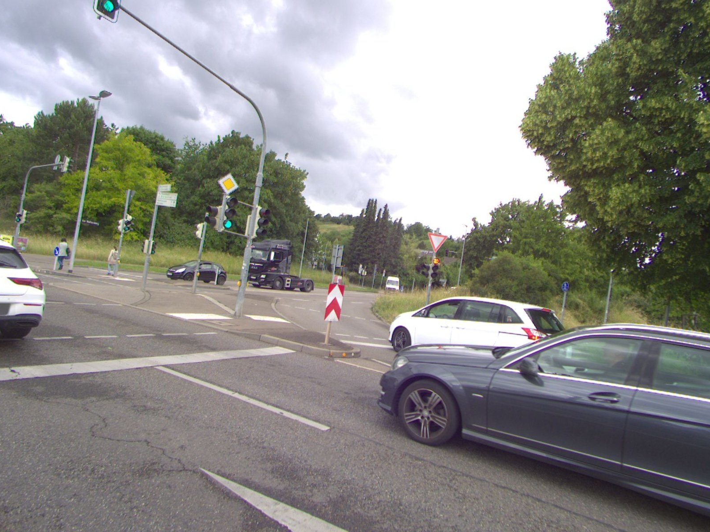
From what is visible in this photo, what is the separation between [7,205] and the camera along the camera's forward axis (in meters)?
53.8

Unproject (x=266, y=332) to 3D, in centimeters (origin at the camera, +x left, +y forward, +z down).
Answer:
(199, 991, 145)

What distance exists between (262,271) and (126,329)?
24525mm

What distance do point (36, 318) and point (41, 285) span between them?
403mm

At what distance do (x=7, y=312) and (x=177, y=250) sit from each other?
46687 millimetres

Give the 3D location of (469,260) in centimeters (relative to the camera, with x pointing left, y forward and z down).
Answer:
(-1189, 4527, -51)

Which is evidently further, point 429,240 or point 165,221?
point 165,221

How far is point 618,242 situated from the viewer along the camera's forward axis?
36.8 ft

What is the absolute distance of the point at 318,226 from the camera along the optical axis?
7316 cm

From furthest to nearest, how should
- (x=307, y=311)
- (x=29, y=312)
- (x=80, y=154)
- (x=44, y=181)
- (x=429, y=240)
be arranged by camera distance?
(x=80, y=154), (x=44, y=181), (x=307, y=311), (x=429, y=240), (x=29, y=312)

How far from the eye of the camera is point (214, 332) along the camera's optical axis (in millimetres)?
9514

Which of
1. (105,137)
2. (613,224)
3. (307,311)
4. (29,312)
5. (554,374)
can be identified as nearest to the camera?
(554,374)

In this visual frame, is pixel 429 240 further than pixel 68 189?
No

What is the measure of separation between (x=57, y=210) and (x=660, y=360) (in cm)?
5502

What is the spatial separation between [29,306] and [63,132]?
174 ft

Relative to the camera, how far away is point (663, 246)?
10.5 m

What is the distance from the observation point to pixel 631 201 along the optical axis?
30.2 feet

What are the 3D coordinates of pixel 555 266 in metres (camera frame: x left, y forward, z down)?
(-14.60, 31.69, 0.04)

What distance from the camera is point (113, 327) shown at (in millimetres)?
8464

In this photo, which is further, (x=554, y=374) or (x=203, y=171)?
(x=203, y=171)

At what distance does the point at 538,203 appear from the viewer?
117 ft

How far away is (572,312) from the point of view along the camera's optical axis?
89.6 ft

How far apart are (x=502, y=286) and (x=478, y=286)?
4.58 feet
